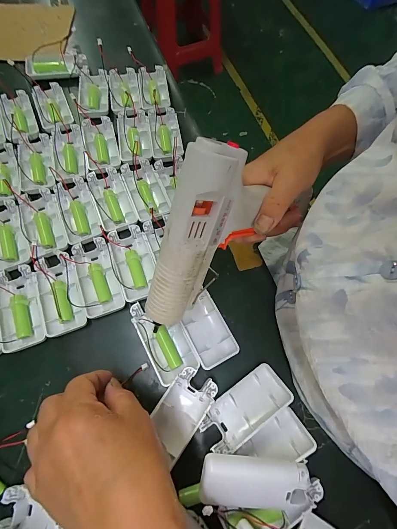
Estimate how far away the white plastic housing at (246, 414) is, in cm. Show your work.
Opposite edges: (211, 449), (285, 385)
Real span ≈ 10.1 cm
Span in the image = √((285 - 211)² + (449 - 385)²) = 98 px
Focal length ≈ 270 px
Depth = focal length × real span / span in the image = 270 × 10.1 / 98 = 27.8 cm
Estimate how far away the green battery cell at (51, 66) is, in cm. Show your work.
Opposite edges: (33, 68), (66, 66)
Real span ≈ 5.2 cm
Span in the image = √((66 - 33)² + (68 - 66)²) = 33 px
Depth = focal length × real span / span in the image = 270 × 5.2 / 33 = 42.5 cm
